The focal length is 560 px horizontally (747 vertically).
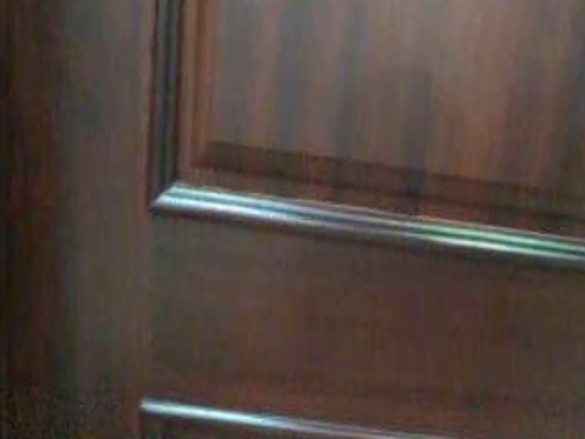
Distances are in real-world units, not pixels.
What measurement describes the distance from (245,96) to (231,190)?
0.188ft

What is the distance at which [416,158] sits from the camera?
44.1 cm

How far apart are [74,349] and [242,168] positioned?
0.182m

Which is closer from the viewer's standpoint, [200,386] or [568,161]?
[568,161]

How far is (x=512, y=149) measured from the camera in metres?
0.430

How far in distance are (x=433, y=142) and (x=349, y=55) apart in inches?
3.31

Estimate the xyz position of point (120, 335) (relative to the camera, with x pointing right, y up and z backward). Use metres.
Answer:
(-0.140, -0.073, -0.481)

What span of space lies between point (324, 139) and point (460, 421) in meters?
0.210

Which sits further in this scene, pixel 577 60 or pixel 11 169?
pixel 11 169

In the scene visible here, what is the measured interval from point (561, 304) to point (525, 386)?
0.060 m

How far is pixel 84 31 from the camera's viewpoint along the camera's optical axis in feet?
1.536

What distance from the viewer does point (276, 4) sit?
17.66 inches

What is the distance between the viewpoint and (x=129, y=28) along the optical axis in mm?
464

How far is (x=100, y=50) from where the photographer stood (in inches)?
18.42

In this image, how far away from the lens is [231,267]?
0.464m

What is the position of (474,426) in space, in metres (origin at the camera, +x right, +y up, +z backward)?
(0.154, -0.131, -0.445)

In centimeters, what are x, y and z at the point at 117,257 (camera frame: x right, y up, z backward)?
(-14.0, -2.4, -47.7)

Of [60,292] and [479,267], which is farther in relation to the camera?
[60,292]

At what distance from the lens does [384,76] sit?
0.441 metres

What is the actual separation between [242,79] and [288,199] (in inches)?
3.11

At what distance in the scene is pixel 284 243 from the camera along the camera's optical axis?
1.497 ft
